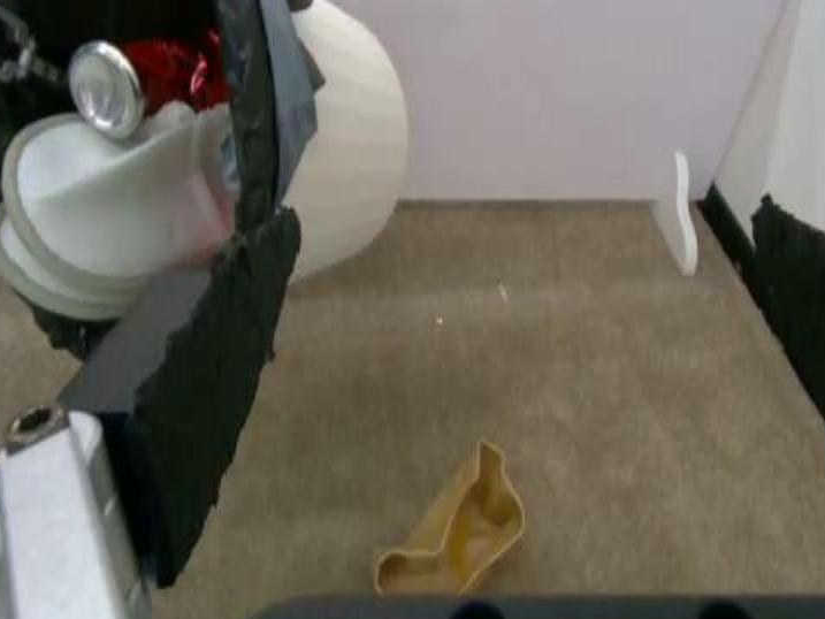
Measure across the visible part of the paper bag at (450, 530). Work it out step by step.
Physical span ≈ 9.3 cm
Edge pixels: (427, 510), (492, 567)
Apparent span = sqrt((492 - 427)^2 + (567 - 510)^2) = 86 px
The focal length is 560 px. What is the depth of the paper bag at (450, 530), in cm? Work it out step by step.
Distance = focal length * physical span / apparent span = 560 * 9.3 / 86 = 60.6 cm
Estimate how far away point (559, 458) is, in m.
0.72
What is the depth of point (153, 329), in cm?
8.3
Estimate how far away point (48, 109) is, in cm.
42.6
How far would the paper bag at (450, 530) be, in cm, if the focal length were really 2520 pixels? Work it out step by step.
Distance = focal length * physical span / apparent span = 2520 * 9.3 / 86 = 272.5 cm
